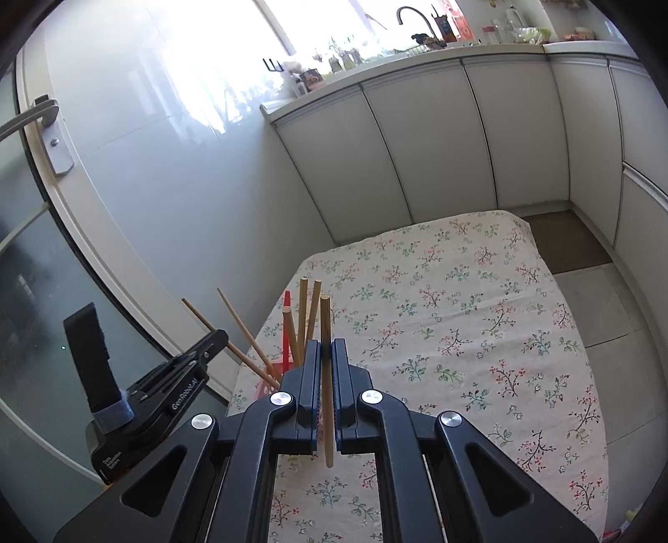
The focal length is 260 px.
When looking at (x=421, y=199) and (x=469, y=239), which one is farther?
(x=421, y=199)

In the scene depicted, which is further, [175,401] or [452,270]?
[452,270]

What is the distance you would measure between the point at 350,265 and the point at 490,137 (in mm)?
777

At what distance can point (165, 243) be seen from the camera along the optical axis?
504 millimetres

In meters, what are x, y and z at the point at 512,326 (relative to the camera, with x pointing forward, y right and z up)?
(0.320, 0.292, -0.069)

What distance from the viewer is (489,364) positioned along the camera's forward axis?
29.9 centimetres

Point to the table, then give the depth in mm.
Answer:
(480, 313), 370 mm

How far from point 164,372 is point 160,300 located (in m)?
0.208

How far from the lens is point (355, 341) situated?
0.454 meters

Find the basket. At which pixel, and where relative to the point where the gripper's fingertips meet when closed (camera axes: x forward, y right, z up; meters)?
(267, 386), offset (0.196, -0.082, -0.107)

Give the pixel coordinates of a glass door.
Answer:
(46, 259)

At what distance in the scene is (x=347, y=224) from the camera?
3.934ft

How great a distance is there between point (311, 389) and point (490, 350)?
33.9 centimetres

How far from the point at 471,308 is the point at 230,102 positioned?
979 mm

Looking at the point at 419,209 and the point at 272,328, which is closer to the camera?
the point at 272,328

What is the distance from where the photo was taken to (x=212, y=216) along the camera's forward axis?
0.640 meters

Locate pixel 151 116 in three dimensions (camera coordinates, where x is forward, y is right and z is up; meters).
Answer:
(0.448, -0.461, 0.436)

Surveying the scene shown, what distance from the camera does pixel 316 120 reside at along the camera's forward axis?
2.908ft

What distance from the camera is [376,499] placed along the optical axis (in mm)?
229

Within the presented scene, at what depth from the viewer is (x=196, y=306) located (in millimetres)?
566
